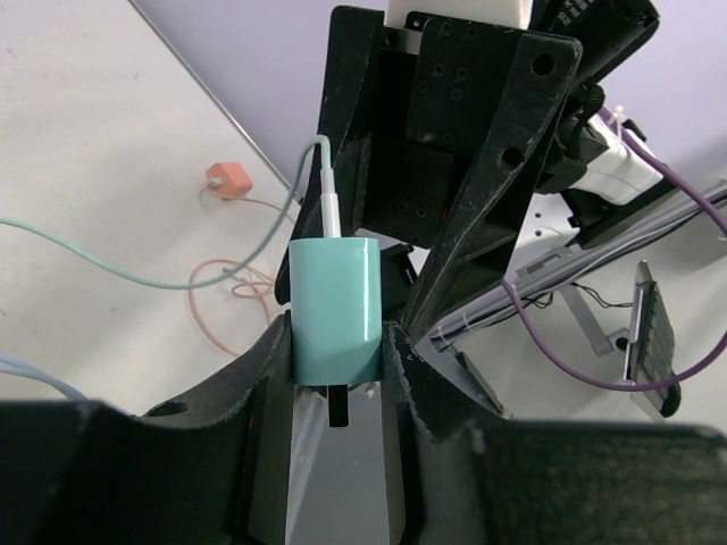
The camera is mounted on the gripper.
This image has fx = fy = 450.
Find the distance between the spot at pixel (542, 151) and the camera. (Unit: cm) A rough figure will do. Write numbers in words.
seventeen centimetres
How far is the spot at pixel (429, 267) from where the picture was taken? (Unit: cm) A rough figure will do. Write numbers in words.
sixteen centimetres
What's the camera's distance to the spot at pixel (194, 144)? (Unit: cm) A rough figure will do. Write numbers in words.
fifty-seven centimetres
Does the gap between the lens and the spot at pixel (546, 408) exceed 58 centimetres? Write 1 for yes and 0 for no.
1
